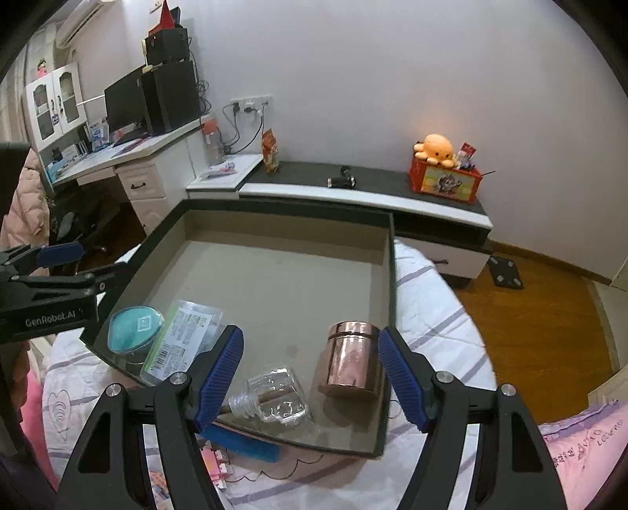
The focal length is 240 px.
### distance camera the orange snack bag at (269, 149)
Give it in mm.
1053mm

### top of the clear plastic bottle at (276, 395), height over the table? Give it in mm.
24mm

